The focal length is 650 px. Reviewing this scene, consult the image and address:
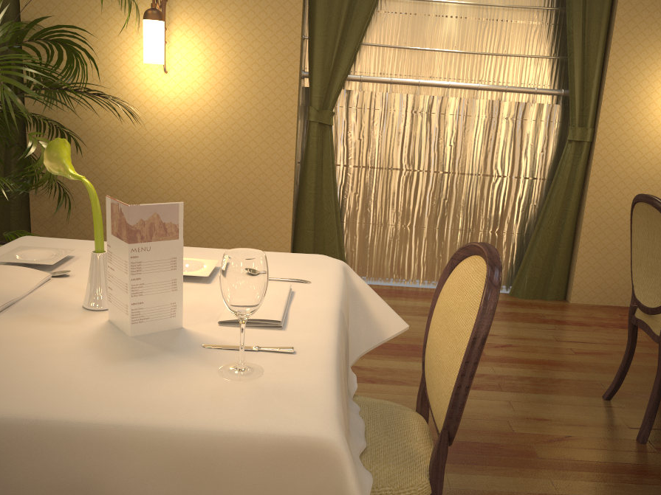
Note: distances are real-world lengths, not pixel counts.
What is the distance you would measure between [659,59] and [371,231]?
2032 mm

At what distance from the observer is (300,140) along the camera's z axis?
13.8ft

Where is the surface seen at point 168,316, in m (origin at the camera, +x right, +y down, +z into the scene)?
(-0.34, 0.14, 1.39)

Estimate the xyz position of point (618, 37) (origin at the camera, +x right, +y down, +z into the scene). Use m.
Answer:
(1.71, -1.24, 3.84)

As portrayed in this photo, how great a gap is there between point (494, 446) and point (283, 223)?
84.2 inches

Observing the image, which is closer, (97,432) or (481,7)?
(97,432)

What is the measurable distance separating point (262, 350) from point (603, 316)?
129 inches

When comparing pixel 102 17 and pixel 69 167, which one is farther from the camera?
pixel 102 17

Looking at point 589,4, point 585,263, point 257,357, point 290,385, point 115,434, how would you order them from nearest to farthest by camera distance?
point 115,434 < point 290,385 < point 257,357 < point 589,4 < point 585,263

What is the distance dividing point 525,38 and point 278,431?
3680 mm

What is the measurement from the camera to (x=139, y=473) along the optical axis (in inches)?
40.5

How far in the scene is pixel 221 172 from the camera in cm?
409

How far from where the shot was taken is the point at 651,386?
10.0 feet

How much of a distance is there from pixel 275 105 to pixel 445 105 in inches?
42.4

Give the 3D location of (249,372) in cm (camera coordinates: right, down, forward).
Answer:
(-15, 23, 121)

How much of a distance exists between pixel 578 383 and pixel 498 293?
199 cm

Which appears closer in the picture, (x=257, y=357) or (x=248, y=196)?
(x=257, y=357)

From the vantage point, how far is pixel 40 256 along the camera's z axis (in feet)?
6.05

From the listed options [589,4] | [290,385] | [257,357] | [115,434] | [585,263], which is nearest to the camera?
[115,434]

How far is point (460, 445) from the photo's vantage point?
8.04 ft

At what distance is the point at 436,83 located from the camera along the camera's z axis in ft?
13.4

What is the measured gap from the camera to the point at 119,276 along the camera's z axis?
1.36 m

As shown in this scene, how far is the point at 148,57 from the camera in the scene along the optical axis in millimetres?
3626
